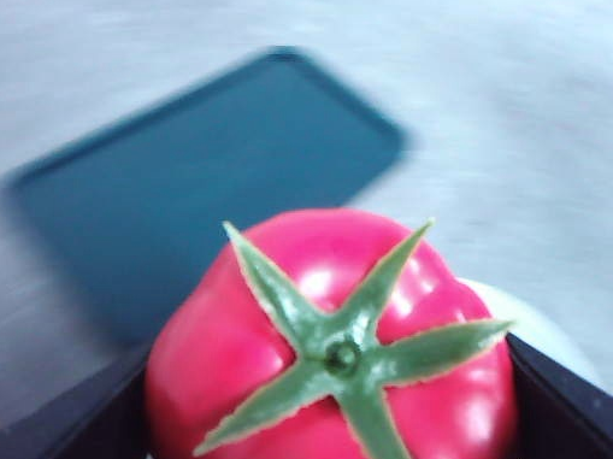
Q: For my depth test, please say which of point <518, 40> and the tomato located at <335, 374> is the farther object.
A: point <518, 40>
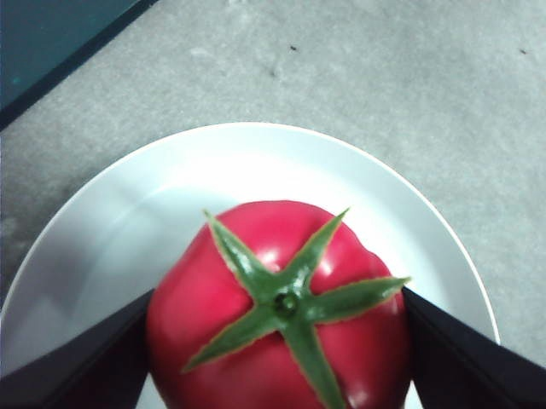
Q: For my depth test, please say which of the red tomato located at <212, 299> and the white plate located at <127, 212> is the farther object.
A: the white plate
